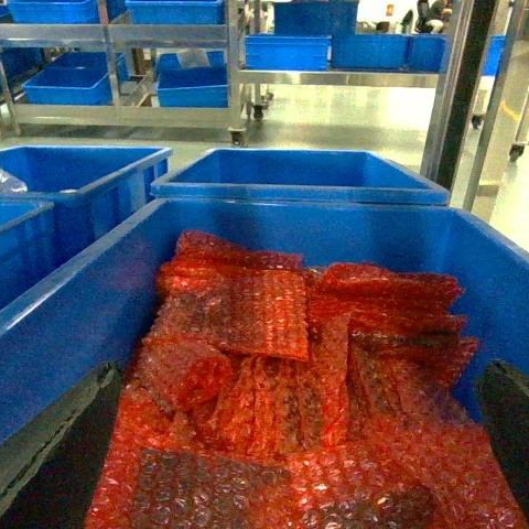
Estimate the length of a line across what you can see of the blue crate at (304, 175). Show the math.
Actual size ~ 35.5 cm
Endpoints: (173, 172), (426, 178)
Size in pixels = sqrt((426 - 173)**2 + (178 - 172)**2) = 253 px
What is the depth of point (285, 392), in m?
0.321
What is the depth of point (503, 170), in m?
0.741
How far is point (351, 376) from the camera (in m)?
0.355
